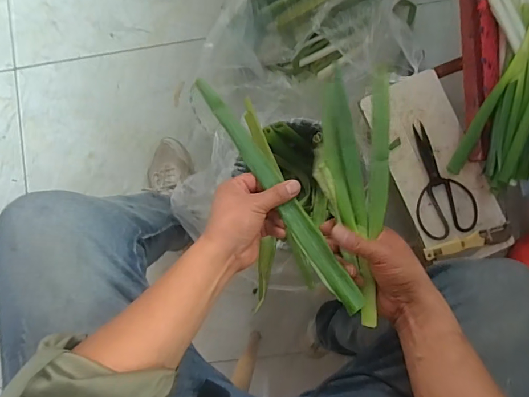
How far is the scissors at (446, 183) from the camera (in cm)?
70.5
